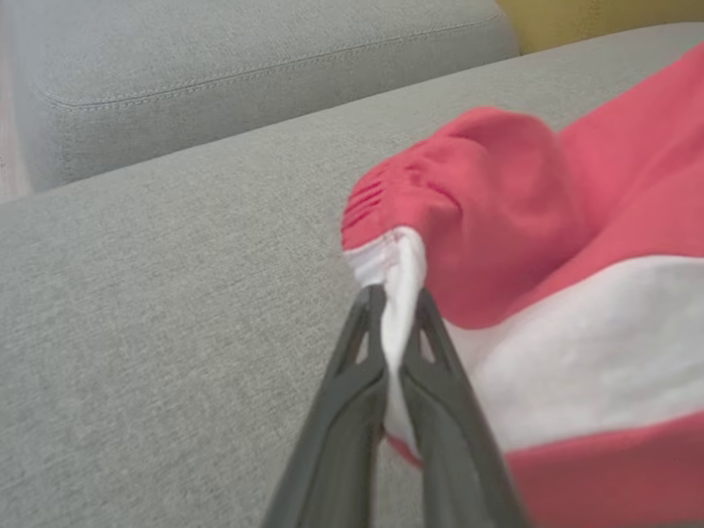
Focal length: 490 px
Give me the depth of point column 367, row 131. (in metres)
~0.296 m.
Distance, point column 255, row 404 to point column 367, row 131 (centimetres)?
~18.7 cm.
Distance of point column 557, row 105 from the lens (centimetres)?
~30.9 cm.
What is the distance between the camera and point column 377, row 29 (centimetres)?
~51.6 cm.
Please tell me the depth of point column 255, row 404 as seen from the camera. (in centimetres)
~16.4 cm.
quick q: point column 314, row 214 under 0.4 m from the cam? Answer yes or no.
Yes.
